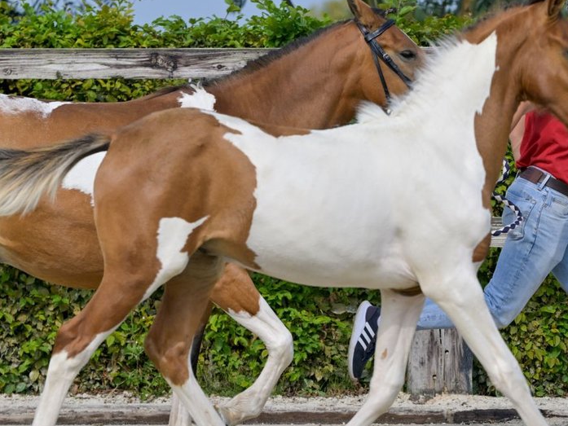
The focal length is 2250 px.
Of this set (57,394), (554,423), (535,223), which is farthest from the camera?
(554,423)

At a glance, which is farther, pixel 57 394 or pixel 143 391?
pixel 143 391

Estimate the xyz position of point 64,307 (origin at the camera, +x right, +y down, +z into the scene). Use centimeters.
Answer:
(-125, 54, 1287)

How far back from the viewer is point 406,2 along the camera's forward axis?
12927mm

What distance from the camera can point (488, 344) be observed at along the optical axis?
771 centimetres

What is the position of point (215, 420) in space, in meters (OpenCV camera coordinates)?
(-0.25, 0.75, 8.11)

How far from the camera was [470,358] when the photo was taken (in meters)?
13.0

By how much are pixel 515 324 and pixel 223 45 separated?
2.31m

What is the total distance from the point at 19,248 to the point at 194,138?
245 cm

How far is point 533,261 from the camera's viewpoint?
32.2 ft

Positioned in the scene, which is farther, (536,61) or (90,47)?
(90,47)

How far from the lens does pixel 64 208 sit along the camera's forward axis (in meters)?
9.66

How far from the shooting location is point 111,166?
763cm

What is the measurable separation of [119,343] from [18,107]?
3081mm

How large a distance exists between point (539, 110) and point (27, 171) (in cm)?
196

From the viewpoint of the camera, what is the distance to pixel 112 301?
24.9ft

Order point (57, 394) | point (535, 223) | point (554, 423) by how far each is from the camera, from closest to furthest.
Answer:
1. point (57, 394)
2. point (535, 223)
3. point (554, 423)

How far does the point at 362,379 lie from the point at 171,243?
5854 mm

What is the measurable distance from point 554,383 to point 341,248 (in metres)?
5.80

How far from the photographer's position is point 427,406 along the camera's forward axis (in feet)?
41.1

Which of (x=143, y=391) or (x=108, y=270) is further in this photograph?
(x=143, y=391)

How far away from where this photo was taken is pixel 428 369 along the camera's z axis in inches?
511

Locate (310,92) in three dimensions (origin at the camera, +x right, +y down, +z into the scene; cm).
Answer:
(12, -56, 1048)
